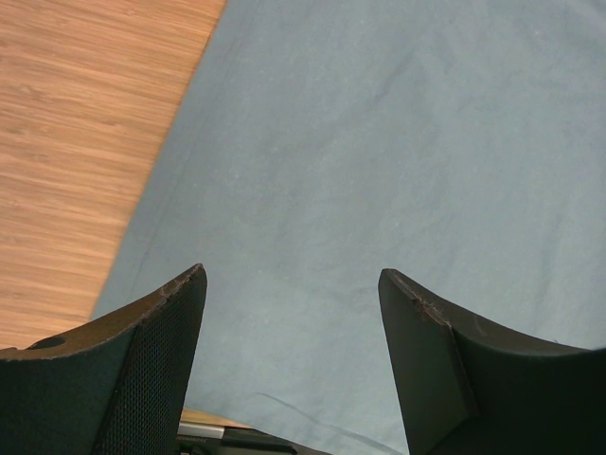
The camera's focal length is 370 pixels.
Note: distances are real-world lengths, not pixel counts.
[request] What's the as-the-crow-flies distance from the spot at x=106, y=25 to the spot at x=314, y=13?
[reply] About 17.0 cm.
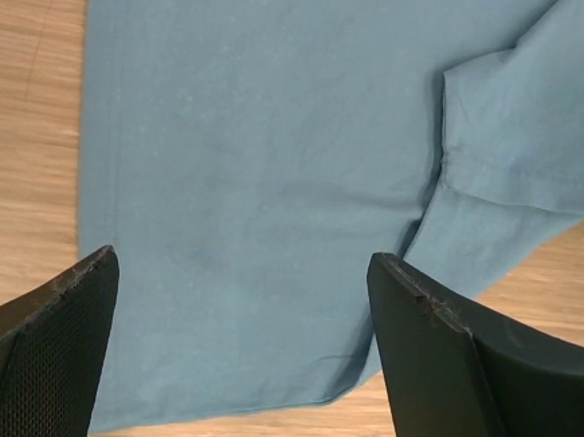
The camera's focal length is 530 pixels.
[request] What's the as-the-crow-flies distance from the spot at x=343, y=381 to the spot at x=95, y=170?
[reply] About 21.5 cm.
